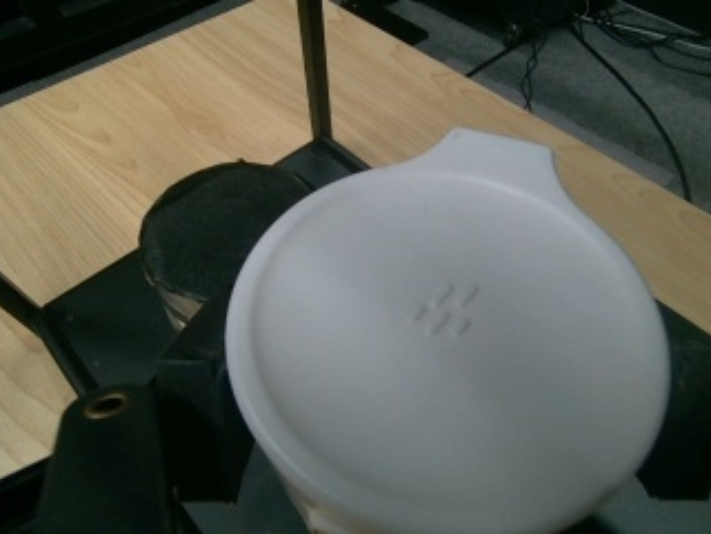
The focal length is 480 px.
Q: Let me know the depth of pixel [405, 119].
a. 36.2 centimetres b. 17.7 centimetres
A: a
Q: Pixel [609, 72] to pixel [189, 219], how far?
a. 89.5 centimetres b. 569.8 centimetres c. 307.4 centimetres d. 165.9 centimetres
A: d
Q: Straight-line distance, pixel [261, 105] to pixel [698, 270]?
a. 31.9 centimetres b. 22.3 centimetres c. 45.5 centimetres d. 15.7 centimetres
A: a
